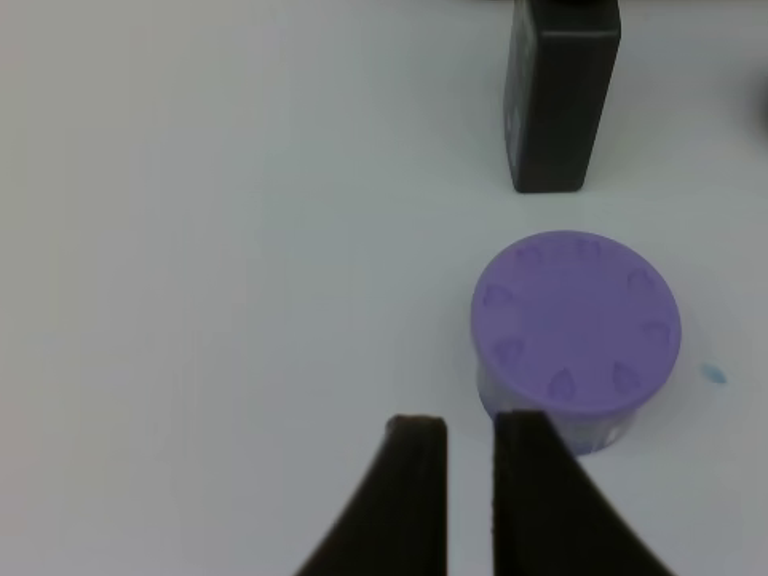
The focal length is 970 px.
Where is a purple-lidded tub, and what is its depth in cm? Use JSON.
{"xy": [575, 323], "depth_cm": 35.0}
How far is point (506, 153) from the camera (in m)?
0.464
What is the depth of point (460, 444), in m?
0.377
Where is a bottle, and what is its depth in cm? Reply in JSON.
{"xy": [566, 40], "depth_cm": 36.9}
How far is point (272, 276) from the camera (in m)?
0.419
